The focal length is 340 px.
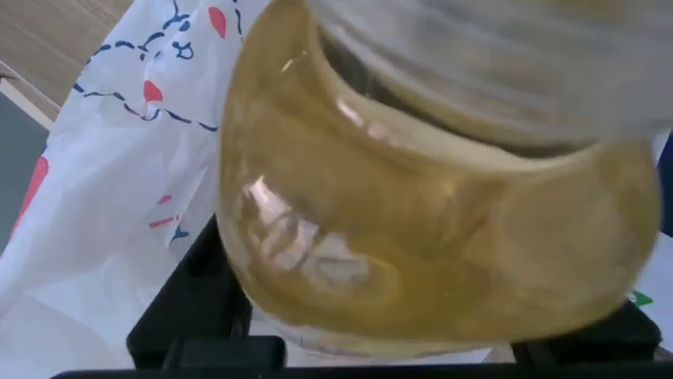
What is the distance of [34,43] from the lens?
0.846 ft

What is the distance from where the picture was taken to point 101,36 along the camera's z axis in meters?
0.260

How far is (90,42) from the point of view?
0.258m

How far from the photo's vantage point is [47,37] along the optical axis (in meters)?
0.261
